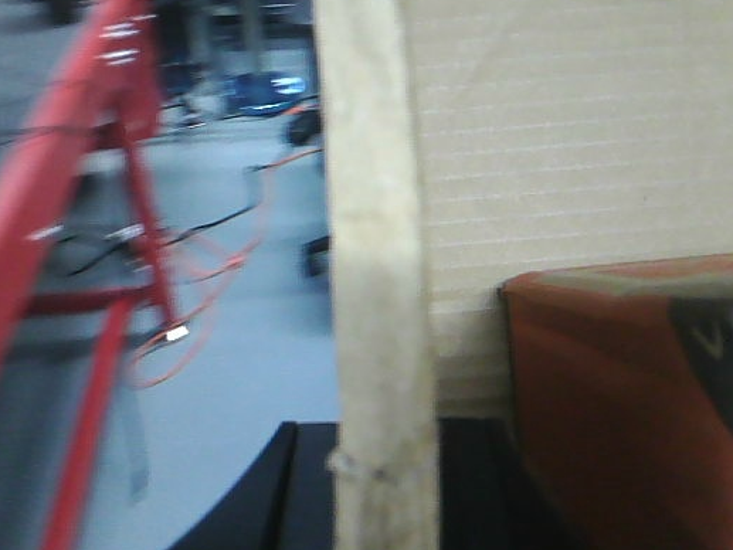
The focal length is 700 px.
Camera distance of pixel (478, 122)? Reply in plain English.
It's 24.6cm away.
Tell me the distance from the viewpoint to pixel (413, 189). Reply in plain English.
About 7.5cm.
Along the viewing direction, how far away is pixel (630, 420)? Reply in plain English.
14.5cm or so.
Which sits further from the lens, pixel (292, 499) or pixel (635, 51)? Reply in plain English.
The more distant is pixel (635, 51).
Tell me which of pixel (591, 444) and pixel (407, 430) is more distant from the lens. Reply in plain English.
Probably pixel (591, 444).
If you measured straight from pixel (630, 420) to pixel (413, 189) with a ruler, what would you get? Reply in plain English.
That's roughly 9.5cm.
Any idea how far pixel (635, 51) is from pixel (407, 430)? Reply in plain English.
approx 21.8cm
